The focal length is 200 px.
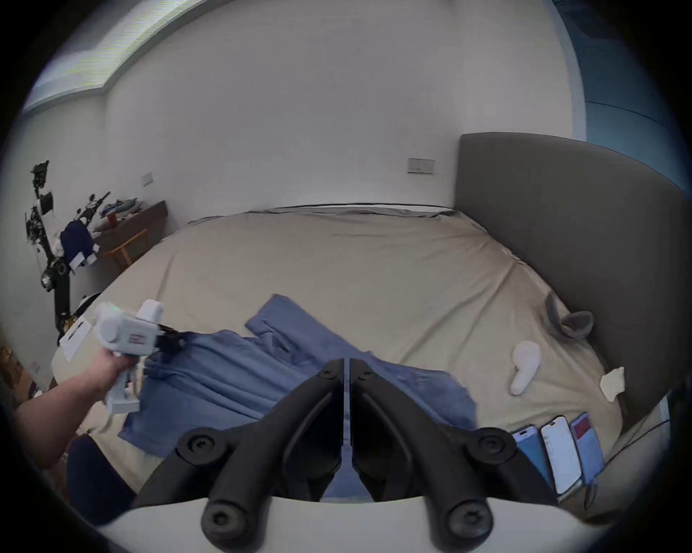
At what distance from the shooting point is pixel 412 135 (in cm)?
101.5

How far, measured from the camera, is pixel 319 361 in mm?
359

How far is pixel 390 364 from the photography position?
34.6 cm

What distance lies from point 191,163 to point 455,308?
1806 millimetres

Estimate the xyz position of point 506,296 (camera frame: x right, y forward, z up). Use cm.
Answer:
(46.0, 46.8, -5.6)

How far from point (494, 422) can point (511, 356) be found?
15.9 centimetres

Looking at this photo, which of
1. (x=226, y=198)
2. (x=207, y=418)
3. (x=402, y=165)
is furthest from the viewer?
(x=226, y=198)

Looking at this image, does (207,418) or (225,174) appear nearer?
(207,418)

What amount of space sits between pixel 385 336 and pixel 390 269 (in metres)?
0.25

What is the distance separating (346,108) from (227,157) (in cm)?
84.1

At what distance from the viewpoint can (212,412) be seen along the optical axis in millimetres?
252

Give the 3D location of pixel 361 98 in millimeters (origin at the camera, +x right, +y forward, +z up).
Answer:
(90, 899, 1045)

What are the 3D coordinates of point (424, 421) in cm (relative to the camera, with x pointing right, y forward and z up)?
(2.7, 5.6, -5.0)

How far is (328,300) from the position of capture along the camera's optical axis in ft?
1.67

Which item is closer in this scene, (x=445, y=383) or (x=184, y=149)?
(x=445, y=383)

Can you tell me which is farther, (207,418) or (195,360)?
(195,360)

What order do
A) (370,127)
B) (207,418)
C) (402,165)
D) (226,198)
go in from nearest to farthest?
(207,418), (370,127), (402,165), (226,198)

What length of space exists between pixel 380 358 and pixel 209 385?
0.33m

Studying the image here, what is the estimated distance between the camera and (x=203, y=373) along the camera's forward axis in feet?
1.05

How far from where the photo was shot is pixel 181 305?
490mm

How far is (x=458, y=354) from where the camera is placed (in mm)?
350

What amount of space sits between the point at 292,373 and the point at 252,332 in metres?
0.15

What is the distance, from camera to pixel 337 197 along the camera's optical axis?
4.190 ft
